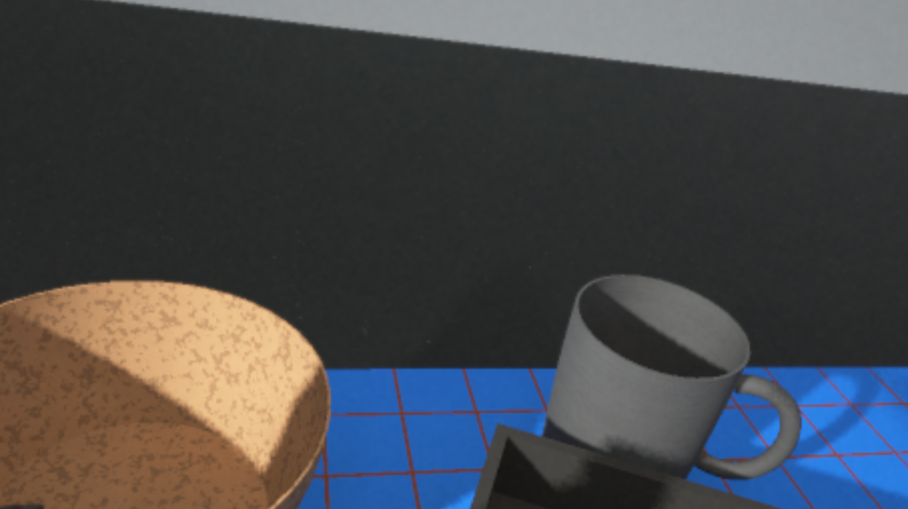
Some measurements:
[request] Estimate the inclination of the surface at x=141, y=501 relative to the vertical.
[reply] 90°
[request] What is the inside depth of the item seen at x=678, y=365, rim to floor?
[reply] 8.9 cm
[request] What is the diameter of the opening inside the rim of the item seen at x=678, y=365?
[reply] 8.5 cm
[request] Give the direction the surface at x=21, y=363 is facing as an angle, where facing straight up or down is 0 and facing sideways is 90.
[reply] 73°
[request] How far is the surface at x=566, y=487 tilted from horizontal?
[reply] 90°
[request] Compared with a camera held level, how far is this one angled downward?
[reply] 30°
